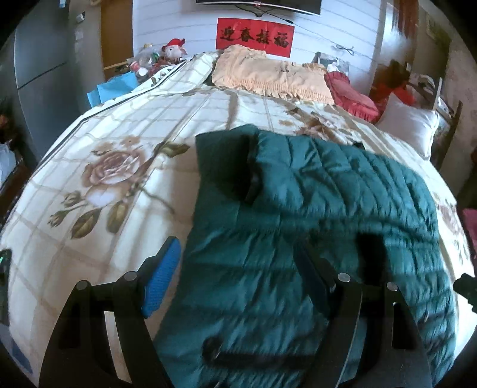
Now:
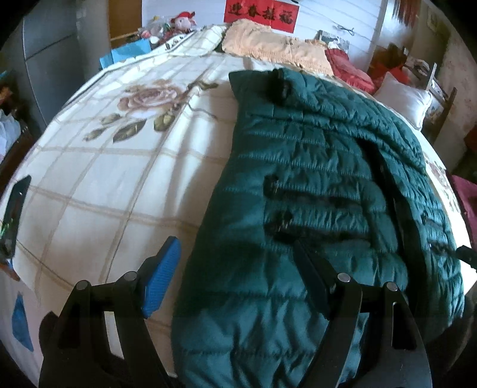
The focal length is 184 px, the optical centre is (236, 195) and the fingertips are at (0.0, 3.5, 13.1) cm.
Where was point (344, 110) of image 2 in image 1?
[342, 207]
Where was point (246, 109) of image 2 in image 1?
[201, 214]
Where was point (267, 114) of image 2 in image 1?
[228, 222]
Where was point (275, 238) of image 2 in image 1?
out of view
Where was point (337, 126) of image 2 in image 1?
[330, 225]
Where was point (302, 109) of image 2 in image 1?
[279, 212]
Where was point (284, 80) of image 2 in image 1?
[255, 164]
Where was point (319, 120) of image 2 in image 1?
[302, 224]
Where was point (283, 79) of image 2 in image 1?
[254, 164]
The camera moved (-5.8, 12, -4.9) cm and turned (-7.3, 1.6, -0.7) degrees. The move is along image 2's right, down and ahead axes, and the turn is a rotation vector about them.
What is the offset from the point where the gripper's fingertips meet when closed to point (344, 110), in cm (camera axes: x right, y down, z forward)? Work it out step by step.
In image 1: (342, 207)
Lens distortion: too large to triangulate
Depth ≈ 22.1 cm
Right of the camera ≈ 16.5 cm
Down from the camera ≈ -12.9 cm
From the fingertips = (right, down, depth) − fingertips = (16.5, -12.9, 22.1) − (0.0, 3.5, 13.1) = (16.5, -16.4, 9.0) cm
Between the fingers? no
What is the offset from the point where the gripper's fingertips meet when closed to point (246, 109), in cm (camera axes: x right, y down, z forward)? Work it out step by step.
In image 1: (201, 214)
Lens distortion: too large to triangulate
Depth ≈ 25.1 cm
Right of the camera ≈ 1.5 cm
Down from the camera ≈ -12.7 cm
From the fingertips = (right, down, depth) − fingertips = (1.5, -12.7, 25.1) − (0.0, 3.5, 13.1) = (1.5, -16.2, 12.0) cm
Between the fingers? no
